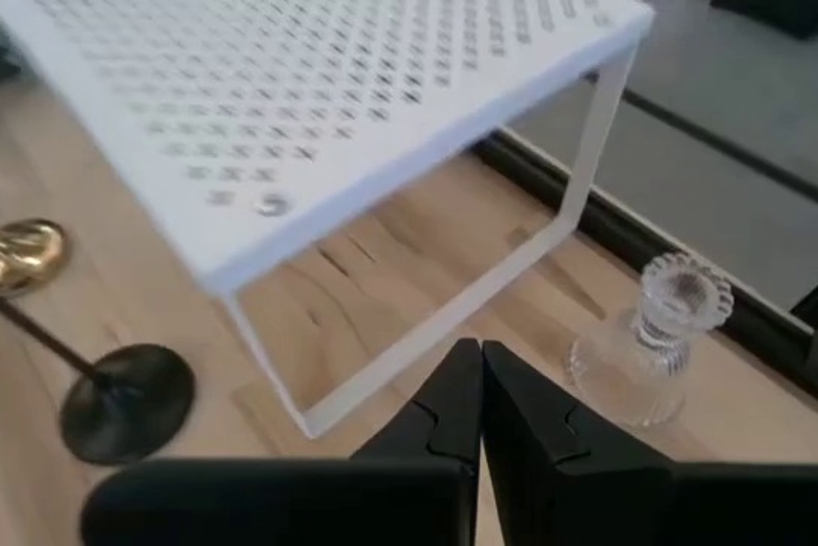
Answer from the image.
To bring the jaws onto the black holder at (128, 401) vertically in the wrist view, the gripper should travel 9.5 centimetres down.
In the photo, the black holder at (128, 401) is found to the left of the gripper.
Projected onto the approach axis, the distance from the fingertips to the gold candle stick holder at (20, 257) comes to 20.6 centimetres.
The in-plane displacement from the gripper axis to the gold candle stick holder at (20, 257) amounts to 28.3 centimetres to the left and 4.4 centimetres down.
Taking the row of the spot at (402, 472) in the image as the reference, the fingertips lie above it.
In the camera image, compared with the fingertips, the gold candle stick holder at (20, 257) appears higher.
